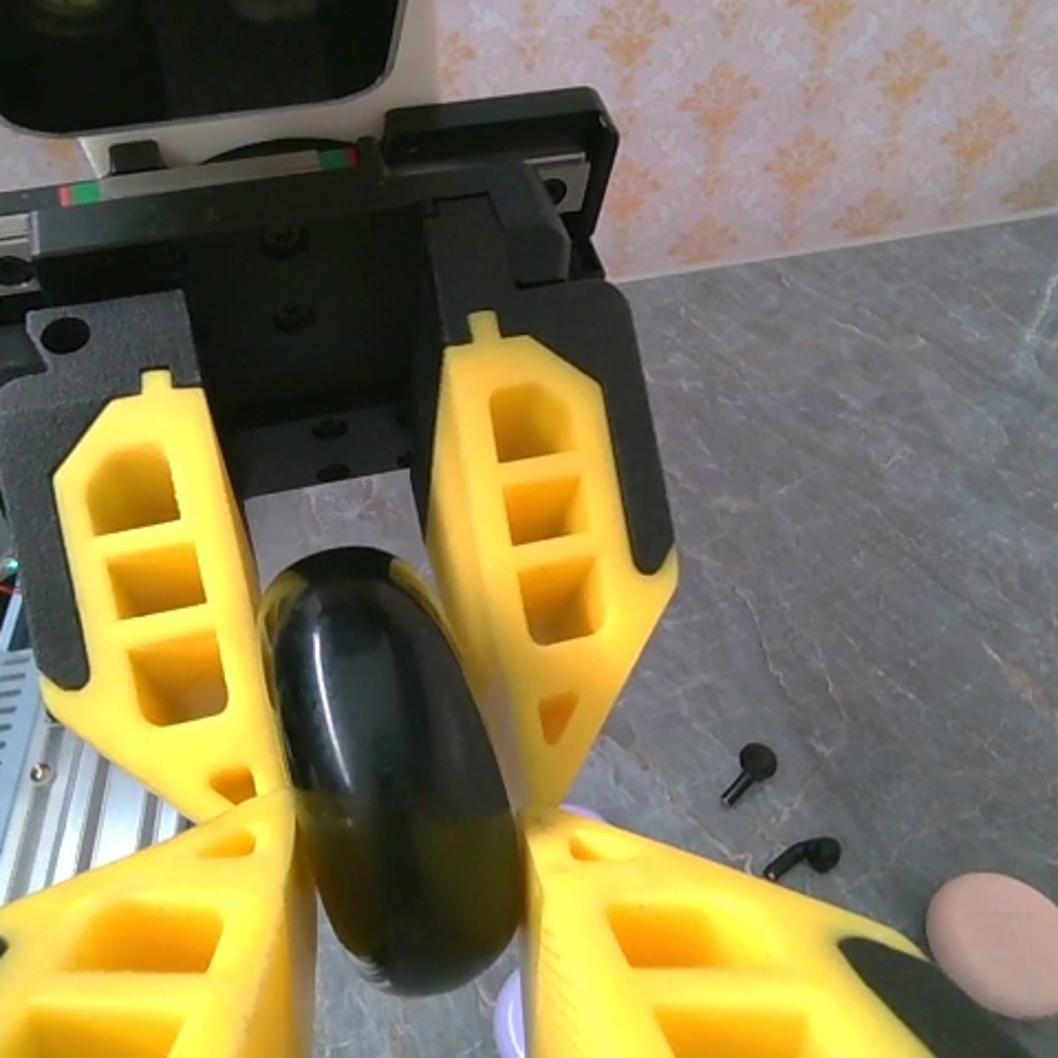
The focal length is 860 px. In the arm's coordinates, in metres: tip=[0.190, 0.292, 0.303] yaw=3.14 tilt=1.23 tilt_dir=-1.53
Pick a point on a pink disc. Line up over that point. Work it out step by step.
Pink disc: pixel (1006, 942)
Spot straight below the gripper: (422, 845)
Error right in the picture ≈ 0.182 m
Error up in the picture ≈ 0.066 m (as if seen from straight overhead; perspective puts the point's pixel below the landing spot)
Picture right, in the arm's axes = (cos(yaw), sin(yaw)) = (cos(3.14), sin(3.14)) = (-1.000, 0.002)
Picture up, in the arm's axes = (-sin(yaw), cos(yaw)) = (-0.002, -1.000)
Move = error right × picture right + error up × picture up = 0.182 × (-1.000, 0.002) + 0.066 × (-0.002, -1.000) = (-0.182, -0.066) m
Target = tip + move = (0.190, 0.292) + (-0.182, -0.066) = (0.008, 0.226) m
Distance to move = √((-0.182)² + (-0.066)²) = 0.194 m
Lined up before moving (within 0.02 m)? 0.194 ≥ 0.02, so no
